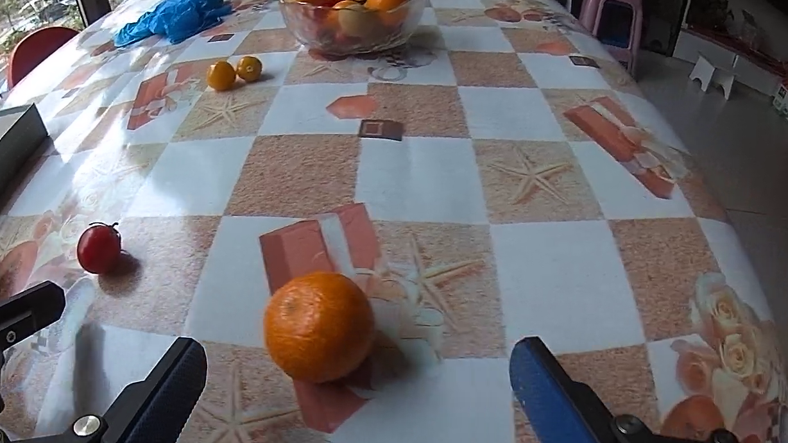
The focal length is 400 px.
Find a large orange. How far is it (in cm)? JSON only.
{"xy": [317, 324], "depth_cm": 11.4}
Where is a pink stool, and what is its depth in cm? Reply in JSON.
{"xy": [613, 14], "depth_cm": 121.2}
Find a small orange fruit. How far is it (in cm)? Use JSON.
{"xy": [221, 75], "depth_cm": 26.3}
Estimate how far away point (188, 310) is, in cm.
15.0
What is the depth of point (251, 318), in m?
0.148
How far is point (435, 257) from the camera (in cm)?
16.3
